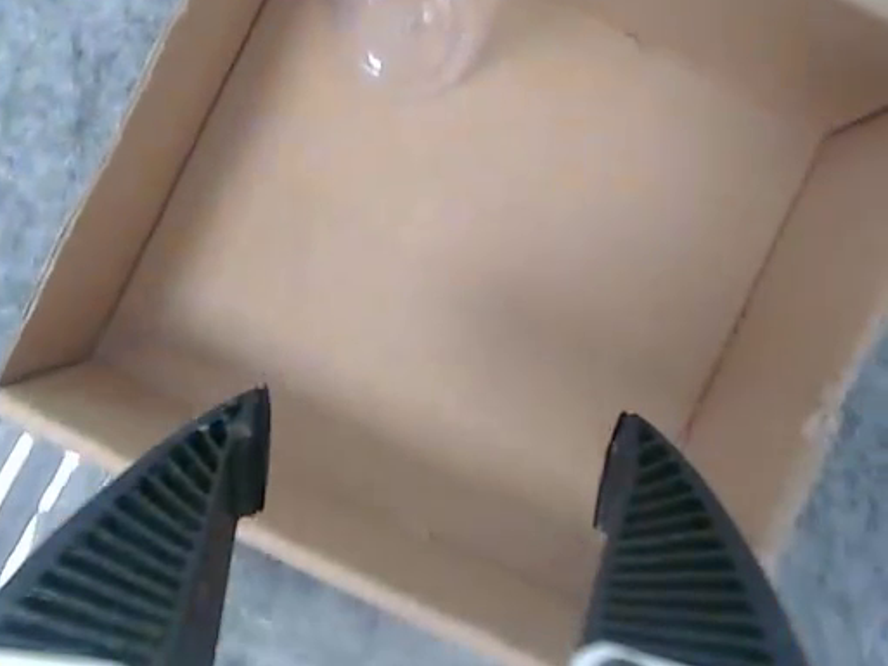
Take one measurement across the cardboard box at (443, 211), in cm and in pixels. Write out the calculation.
Real size ≈ 17.6 cm
Endpoints: (148, 73), (837, 397)
Apparent size = sqrt((837 - 148)^2 + (397 - 73)^2) = 761 px
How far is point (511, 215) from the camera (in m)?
0.22
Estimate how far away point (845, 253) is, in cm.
18.8
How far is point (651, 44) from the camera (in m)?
0.22
